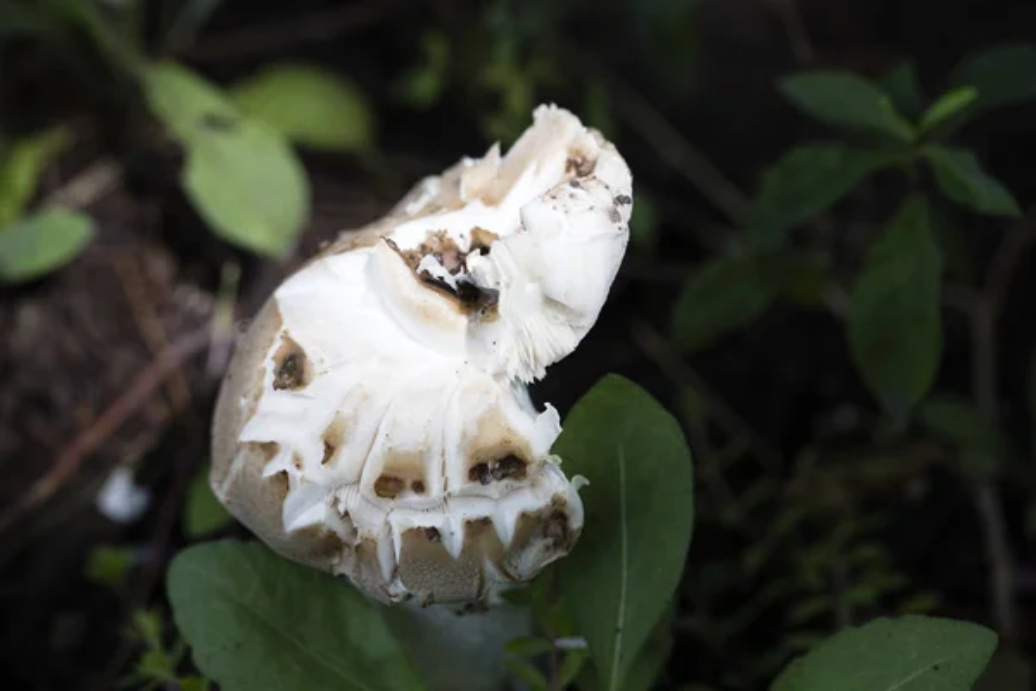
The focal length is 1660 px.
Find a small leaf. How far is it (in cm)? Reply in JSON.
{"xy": [898, 311], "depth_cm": 36.5}
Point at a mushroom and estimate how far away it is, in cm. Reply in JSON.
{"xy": [429, 375], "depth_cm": 30.7}
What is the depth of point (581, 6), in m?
0.52
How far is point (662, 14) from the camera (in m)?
0.48
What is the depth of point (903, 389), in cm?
36.9
